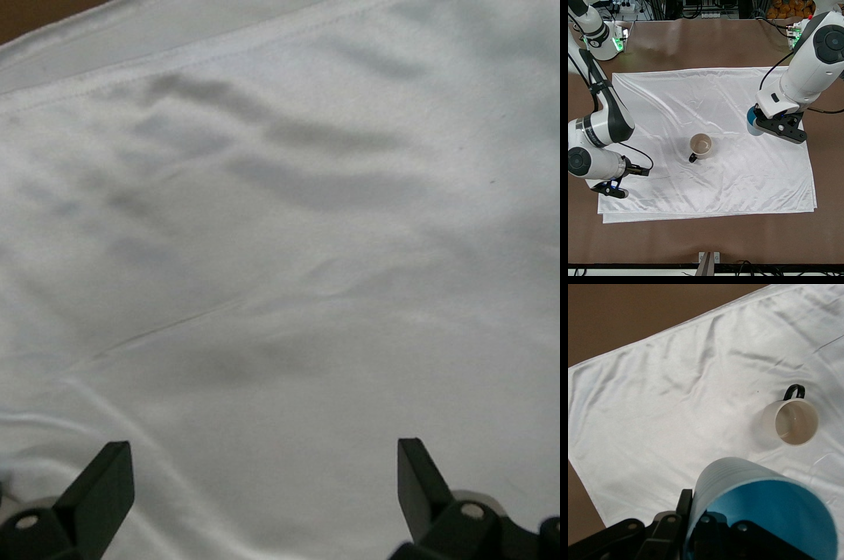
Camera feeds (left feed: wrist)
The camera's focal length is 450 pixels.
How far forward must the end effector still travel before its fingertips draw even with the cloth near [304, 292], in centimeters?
~10.2 cm.

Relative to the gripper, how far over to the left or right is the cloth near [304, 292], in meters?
0.017 m right.

